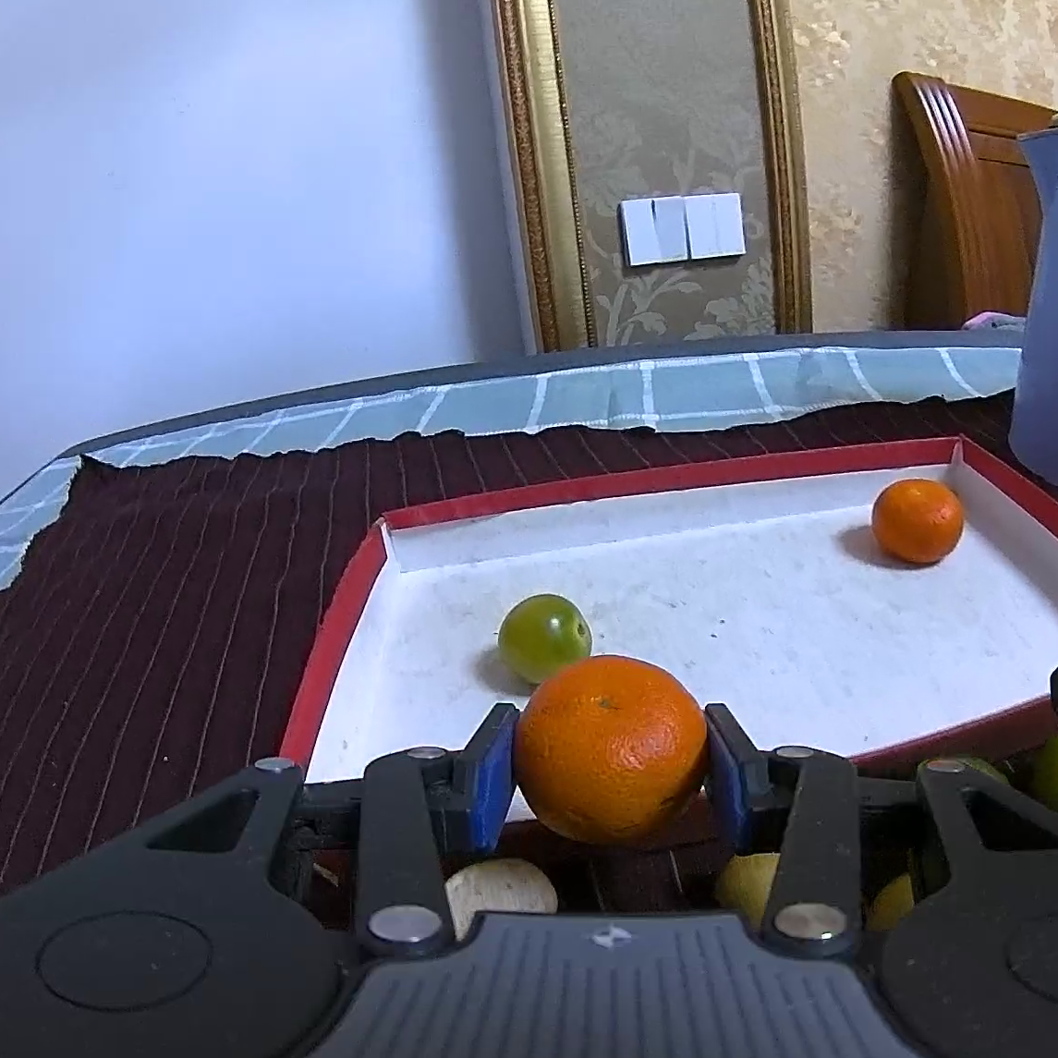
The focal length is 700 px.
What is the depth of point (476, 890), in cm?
15.6
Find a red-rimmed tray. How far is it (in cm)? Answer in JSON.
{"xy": [339, 604], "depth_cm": 26.5}
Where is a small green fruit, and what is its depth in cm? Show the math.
Position in the image: (544, 637)
Opposite edges: (500, 660), (581, 612)
Span in the image = √((581 − 500)² + (660 − 612)²) = 94 px
True span ≈ 3.5 cm
Depth = focal length × true span ÷ span in the image = 700 × 3.5 ÷ 94 = 26.1 cm
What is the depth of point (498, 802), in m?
0.12
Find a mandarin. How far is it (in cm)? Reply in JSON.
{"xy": [612, 747], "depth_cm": 12.5}
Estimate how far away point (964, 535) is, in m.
0.32
